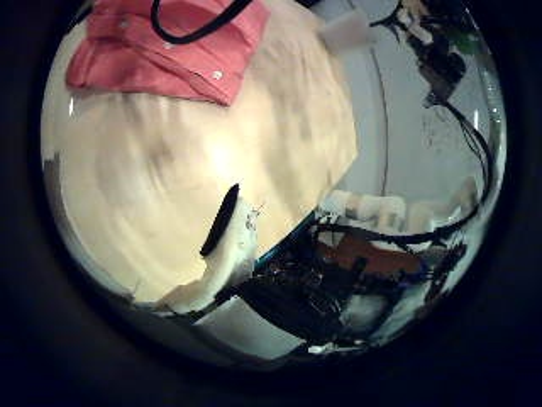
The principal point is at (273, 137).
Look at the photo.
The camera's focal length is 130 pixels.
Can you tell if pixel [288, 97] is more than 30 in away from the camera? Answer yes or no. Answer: no
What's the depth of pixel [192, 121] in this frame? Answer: 6.7 in
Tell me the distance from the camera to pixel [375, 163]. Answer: 37.5 in
